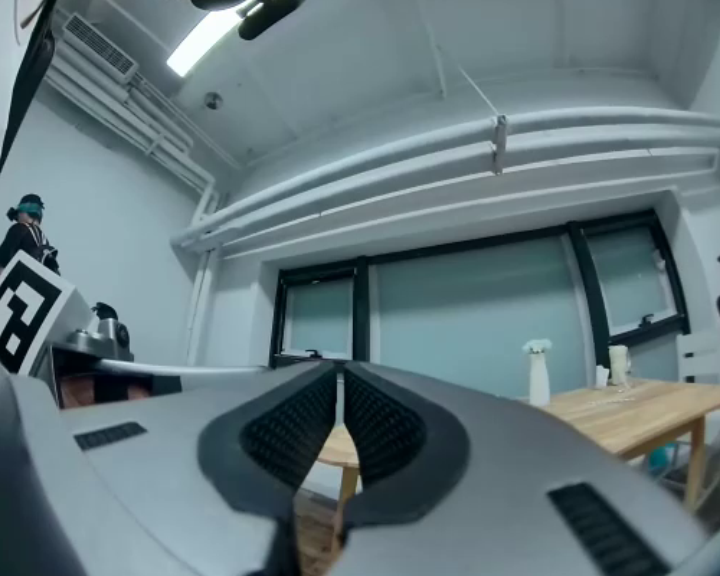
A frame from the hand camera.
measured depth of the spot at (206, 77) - 1.22 meters
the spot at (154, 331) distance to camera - 1.63 meters
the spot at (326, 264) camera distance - 1.92 meters
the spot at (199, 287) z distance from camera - 1.89 meters
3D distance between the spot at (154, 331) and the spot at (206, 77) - 2.61 meters
